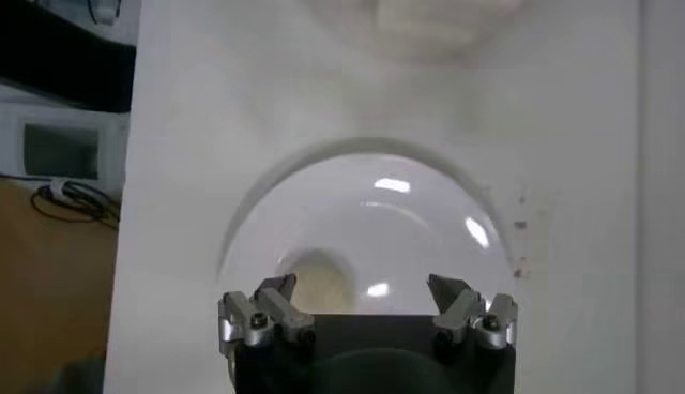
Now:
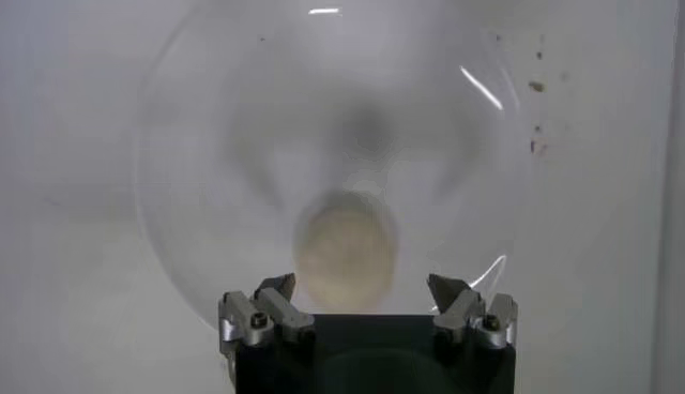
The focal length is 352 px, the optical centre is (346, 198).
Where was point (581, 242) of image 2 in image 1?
[564, 350]
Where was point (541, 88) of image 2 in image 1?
[524, 226]
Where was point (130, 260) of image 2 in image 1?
[209, 371]
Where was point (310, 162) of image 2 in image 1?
[343, 293]
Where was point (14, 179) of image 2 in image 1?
[131, 312]
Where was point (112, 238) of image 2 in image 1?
[197, 354]
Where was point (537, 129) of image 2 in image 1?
[523, 259]
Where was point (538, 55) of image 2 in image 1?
[521, 200]
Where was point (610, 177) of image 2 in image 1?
[587, 295]
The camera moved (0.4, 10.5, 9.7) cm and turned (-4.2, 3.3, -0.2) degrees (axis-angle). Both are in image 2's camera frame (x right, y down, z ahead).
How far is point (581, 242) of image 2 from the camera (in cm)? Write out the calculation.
Same point in image 1: (564, 350)
Lens distortion: small
Corrected for the turn = (564, 350) rotated by (4.2, -3.3, 0.2) degrees = (531, 317)
Disparity in y = 317 - 242 = 75 px
Pixels from centre = 317 - 198 = 119 px
Depth = (focal length * move down - pixels from centre * move ahead) / disparity = (352 * 10.5 - 119 * 9.7) / 75 = (3696 - 1154.3) / 75 = 2541.7 / 75 = 33.9 cm
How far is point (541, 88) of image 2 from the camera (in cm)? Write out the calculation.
Same point in image 1: (524, 226)
Lens distortion: small
Corrected for the turn = (524, 226) rotated by (4.2, -3.3, 0.2) degrees = (499, 200)
Disparity in y = 200 - 88 = 112 px
Pixels from centre = 200 - 198 = 2 px
Depth = (focal length * move down - pixels from centre * move ahead) / disparity = (352 * 10.5 - 2 * 9.7) / 112 = (3696 - 19.4) / 112 = 3676.6 / 112 = 32.8 cm
